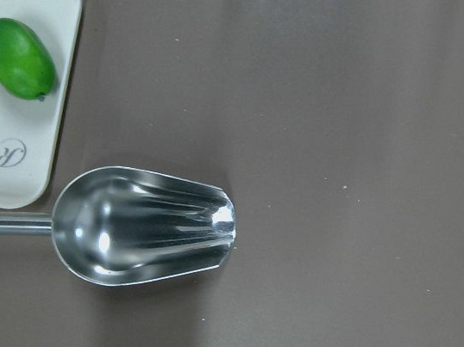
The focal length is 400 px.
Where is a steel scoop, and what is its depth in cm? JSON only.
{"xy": [126, 226], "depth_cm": 34.0}
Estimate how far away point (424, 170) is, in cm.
36.3
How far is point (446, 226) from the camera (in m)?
0.364
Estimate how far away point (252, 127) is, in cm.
36.4
